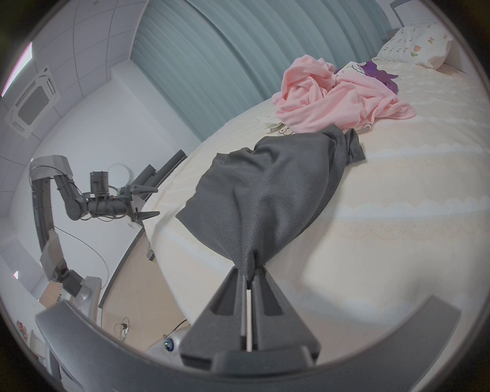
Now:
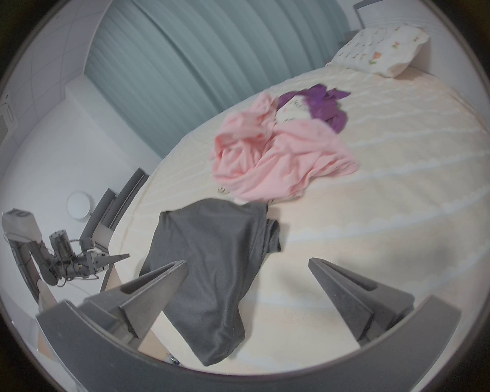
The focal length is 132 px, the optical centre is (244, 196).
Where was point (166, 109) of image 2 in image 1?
[212, 95]
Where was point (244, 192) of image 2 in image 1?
[313, 121]
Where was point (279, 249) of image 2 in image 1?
[358, 164]
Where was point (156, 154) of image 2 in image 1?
[198, 138]
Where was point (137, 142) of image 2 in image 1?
[180, 126]
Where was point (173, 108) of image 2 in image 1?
[219, 95]
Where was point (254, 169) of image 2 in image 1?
[324, 98]
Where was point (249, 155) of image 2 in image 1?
[318, 90]
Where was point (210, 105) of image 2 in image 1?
[256, 93]
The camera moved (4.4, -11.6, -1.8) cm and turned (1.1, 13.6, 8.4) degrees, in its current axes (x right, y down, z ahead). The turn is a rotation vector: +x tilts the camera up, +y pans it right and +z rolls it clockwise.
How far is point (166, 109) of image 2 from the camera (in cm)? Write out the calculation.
In image 1: (212, 95)
Lens distortion: too large to triangulate
Depth by eye ≈ 149.6 cm
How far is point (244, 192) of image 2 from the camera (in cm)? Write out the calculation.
In image 1: (313, 121)
Lens distortion: too large to triangulate
Depth by eye ≈ 20.8 cm
